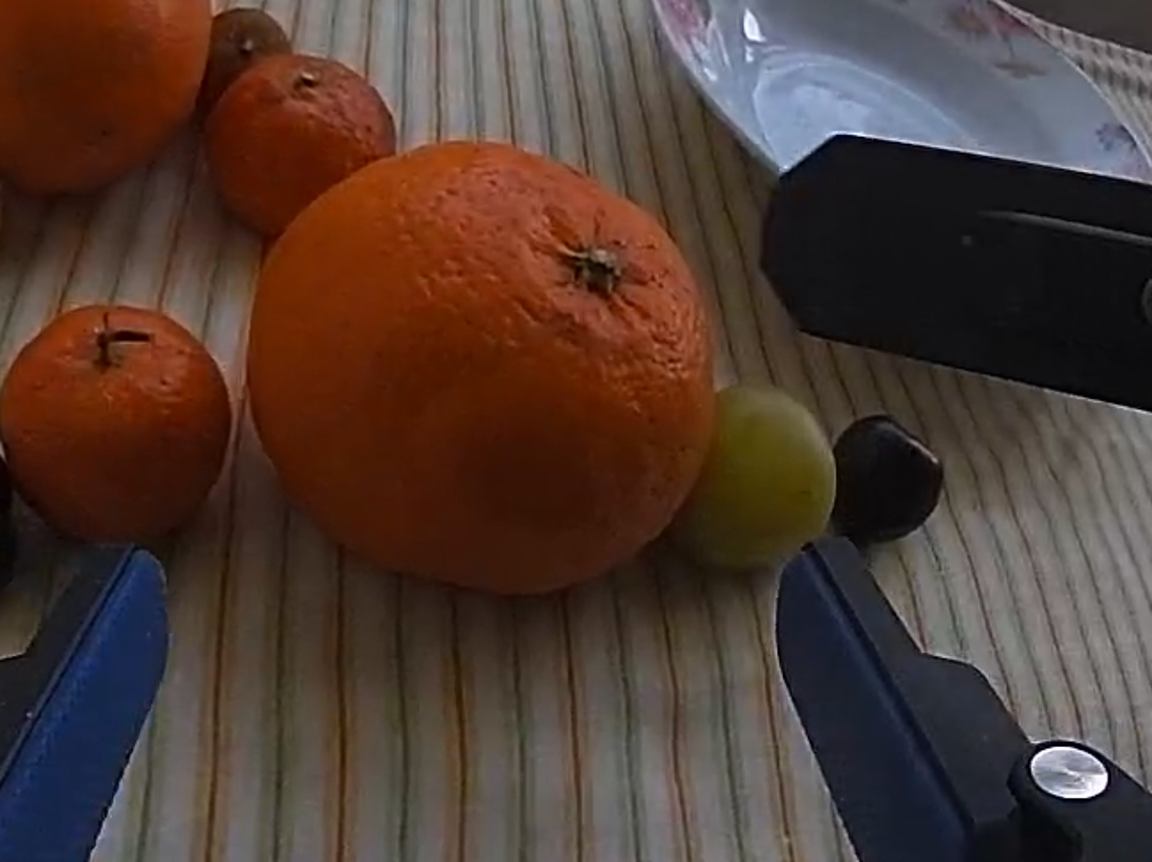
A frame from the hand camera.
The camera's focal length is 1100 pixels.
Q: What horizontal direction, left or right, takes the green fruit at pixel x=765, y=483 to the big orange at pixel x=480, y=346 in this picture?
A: left
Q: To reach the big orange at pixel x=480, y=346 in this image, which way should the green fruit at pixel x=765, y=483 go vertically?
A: up
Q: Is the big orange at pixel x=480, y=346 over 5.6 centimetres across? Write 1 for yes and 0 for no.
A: 1
